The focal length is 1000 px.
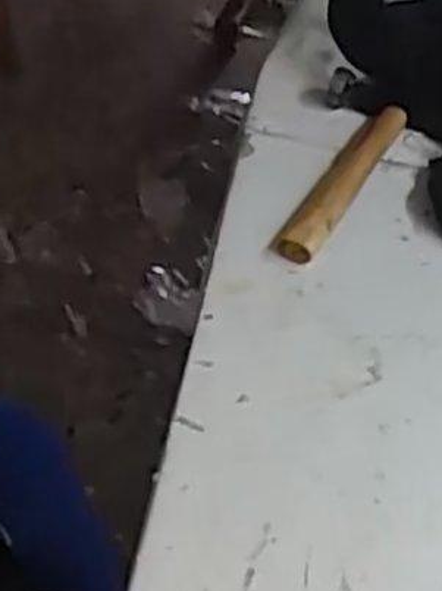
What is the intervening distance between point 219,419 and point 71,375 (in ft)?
3.325

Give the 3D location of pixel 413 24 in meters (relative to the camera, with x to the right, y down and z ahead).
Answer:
(0.172, -0.242, 0.885)

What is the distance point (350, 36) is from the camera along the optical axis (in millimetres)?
892

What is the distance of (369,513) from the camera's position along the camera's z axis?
55.5 centimetres

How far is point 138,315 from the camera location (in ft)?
5.625

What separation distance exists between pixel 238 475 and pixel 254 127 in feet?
1.155

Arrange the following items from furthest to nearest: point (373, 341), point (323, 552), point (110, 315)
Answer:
point (110, 315) > point (373, 341) > point (323, 552)

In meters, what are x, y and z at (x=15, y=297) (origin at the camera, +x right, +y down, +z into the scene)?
(-0.329, 0.004, 1.667)

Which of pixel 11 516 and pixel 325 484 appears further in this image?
pixel 11 516

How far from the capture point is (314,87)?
896 mm

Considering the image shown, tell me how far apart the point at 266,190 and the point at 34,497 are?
1.837 feet

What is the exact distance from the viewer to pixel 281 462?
0.576 meters

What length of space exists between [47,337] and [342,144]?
89.7 cm

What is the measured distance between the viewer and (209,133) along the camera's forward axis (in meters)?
2.142

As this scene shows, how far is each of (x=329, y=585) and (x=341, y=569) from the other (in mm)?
12

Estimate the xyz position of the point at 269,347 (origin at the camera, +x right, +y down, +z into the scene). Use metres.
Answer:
(0.031, 0.034, 0.644)

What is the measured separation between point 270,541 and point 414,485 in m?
0.096

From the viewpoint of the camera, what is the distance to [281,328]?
658 millimetres

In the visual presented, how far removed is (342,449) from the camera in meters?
0.587

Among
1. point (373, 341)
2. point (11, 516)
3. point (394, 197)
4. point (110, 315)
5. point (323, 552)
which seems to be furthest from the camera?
point (110, 315)

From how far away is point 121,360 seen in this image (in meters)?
1.621

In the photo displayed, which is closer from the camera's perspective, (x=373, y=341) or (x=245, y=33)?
(x=373, y=341)

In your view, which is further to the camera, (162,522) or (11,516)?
(11,516)
